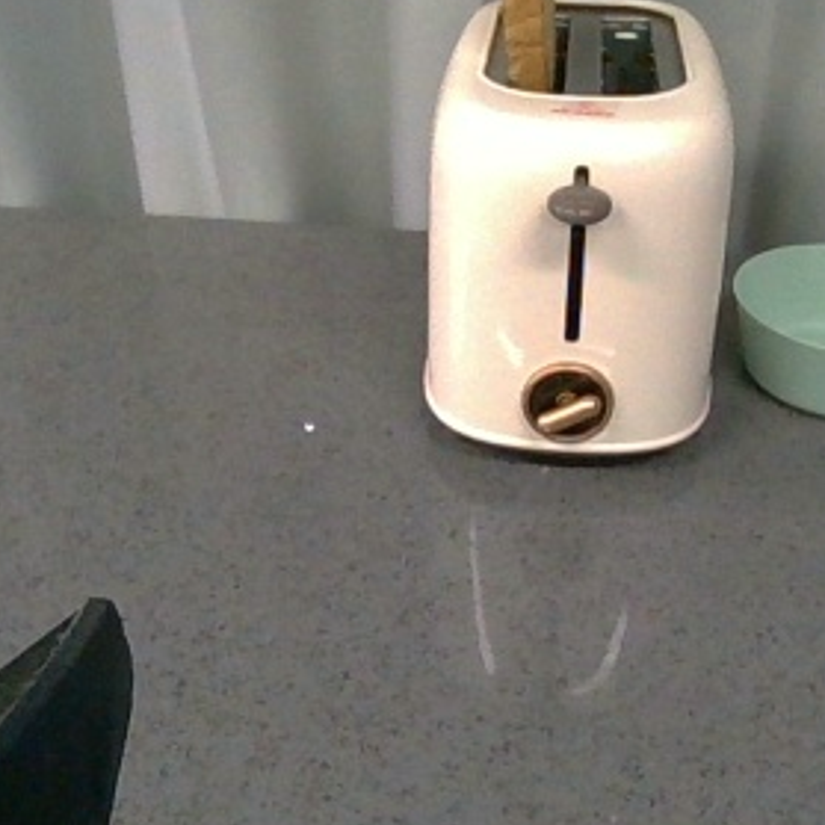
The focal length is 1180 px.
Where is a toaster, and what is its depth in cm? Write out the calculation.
Location: (581, 193)
Endpoints: (428, 221), (727, 230)
Size in the image = √((727 - 428)² + (230 - 221)²) = 299 px
Real size ≈ 12.4 cm
Depth = focal length · real size / size in the image = 1180 · 12.4 / 299 = 48.9 cm
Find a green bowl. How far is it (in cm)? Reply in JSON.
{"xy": [823, 353], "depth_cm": 55.2}
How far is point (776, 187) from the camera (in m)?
0.74
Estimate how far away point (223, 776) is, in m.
0.39
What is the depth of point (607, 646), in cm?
44.7
